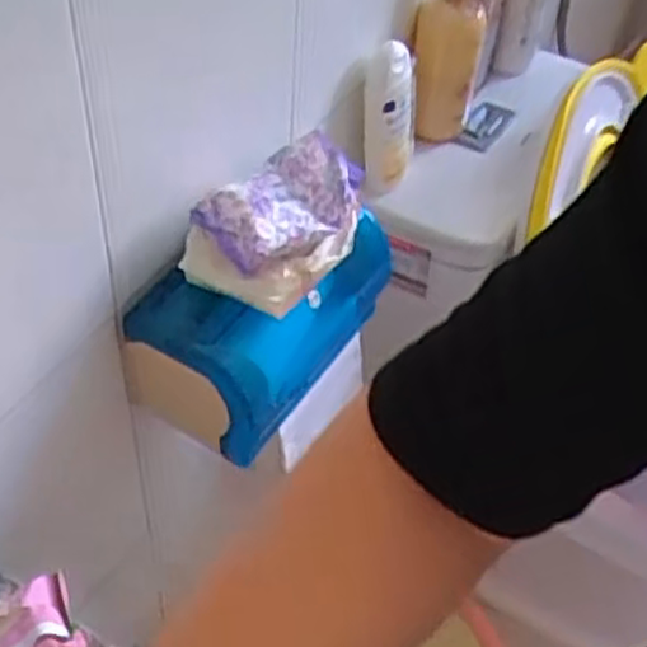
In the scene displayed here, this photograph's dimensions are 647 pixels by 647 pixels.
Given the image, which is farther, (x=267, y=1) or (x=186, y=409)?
(x=267, y=1)

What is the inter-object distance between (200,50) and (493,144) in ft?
1.132

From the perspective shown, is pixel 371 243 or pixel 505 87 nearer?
pixel 371 243

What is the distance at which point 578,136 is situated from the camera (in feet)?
3.458

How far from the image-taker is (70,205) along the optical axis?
1.216 meters

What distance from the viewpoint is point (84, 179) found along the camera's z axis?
1.174 metres

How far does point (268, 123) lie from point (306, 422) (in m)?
0.569

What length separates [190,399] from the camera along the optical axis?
2.587ft

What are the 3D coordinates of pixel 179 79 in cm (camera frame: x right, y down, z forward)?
(-16.3, -27.7, 109.0)

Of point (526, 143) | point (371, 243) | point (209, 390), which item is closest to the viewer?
point (209, 390)

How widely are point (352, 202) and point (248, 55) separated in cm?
43.2

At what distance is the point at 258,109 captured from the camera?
4.233 feet

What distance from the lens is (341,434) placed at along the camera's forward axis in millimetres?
971

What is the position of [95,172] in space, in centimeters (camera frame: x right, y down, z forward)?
(-27.8, -18.5, 116.9)

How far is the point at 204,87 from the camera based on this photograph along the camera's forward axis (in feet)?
3.727

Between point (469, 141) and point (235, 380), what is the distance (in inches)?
19.24

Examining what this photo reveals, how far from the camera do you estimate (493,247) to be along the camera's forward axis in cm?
102.3

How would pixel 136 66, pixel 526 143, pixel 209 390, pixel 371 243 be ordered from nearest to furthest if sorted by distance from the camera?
1. pixel 209 390
2. pixel 371 243
3. pixel 136 66
4. pixel 526 143

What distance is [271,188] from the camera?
762 mm

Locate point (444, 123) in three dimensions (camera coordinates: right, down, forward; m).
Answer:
(0.134, -0.222, 1.086)

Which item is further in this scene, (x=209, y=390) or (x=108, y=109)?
(x=108, y=109)

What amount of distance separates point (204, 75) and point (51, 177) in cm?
21.8

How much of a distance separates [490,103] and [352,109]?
27.2 cm
